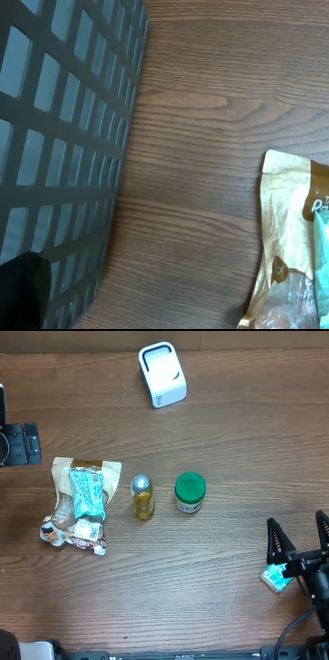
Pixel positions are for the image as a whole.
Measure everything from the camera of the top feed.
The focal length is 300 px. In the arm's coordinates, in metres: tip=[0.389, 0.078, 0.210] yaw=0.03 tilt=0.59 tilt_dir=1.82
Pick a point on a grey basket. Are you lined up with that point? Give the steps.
Grey basket: pixel (31, 137)
Spot straight below the gripper: (215, 223)
Offset right in the picture ≈ -0.077 m
Offset up in the picture ≈ 0.050 m
Picture right, in the arm's axes = (cos(yaw), sin(yaw)) = (cos(0.03), sin(0.03)) = (1.000, 0.030)
Picture up, in the arm's axes = (-sin(yaw), cos(yaw)) = (-0.030, 1.000)
Move = offset right * picture right + offset up * picture up = -0.077 * (1.000, 0.030) + 0.050 * (-0.030, 1.000) = (-0.079, 0.048) m
Target = tip + move = (0.389, 0.078) + (-0.079, 0.048) = (0.310, 0.126) m
Length of the move = sqrt((-0.079)^2 + 0.048^2) = 0.092 m
Lined up (within 0.02 m)? 0.092 >= 0.02, so no
